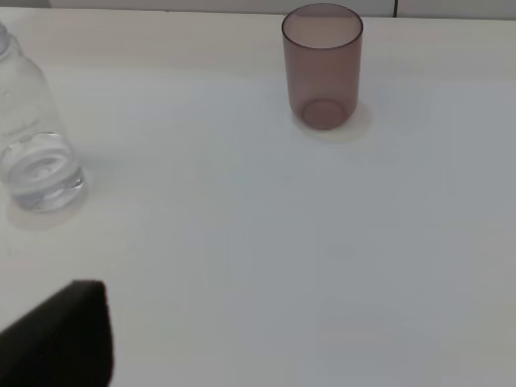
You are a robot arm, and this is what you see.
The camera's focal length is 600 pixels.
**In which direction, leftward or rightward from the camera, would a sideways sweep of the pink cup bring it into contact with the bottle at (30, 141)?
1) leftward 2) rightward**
1) leftward

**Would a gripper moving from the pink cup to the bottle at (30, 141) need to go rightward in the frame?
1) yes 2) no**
2) no

